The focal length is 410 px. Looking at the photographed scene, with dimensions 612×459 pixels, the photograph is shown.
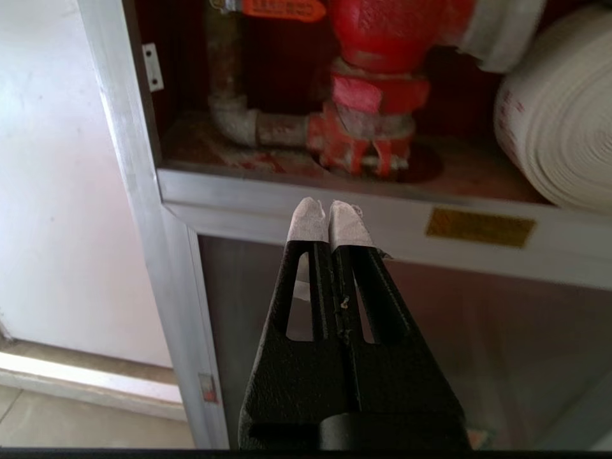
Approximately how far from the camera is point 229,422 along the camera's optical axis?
0.724m

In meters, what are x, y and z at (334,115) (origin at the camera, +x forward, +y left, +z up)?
(0.412, -0.027, 0.114)

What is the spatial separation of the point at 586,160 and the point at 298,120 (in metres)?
0.268

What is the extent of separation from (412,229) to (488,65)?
156 millimetres

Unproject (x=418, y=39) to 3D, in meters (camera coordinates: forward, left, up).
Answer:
(0.340, -0.091, 0.156)

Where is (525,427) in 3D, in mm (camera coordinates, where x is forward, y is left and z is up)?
(580, -305, -276)

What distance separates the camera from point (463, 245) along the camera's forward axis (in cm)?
40.1

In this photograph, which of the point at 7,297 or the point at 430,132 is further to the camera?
the point at 7,297

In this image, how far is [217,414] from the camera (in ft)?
2.320

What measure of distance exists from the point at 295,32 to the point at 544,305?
384 millimetres

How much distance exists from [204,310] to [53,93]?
411 millimetres

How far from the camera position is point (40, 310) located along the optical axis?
0.985m

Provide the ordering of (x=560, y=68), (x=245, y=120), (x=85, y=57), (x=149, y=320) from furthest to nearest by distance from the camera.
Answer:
1. (x=149, y=320)
2. (x=85, y=57)
3. (x=245, y=120)
4. (x=560, y=68)

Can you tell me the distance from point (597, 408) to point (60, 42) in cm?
85.9

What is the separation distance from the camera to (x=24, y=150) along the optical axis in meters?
0.684

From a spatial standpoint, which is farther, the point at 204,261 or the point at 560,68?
the point at 204,261

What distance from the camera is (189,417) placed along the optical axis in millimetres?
735

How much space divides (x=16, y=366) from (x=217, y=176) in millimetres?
1134

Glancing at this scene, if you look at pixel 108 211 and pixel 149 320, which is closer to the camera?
pixel 108 211

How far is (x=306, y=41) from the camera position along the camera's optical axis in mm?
437

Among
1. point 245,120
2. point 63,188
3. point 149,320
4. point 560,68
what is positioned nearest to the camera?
point 560,68

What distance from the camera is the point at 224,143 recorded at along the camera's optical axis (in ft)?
1.512

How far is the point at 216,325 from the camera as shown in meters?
0.549
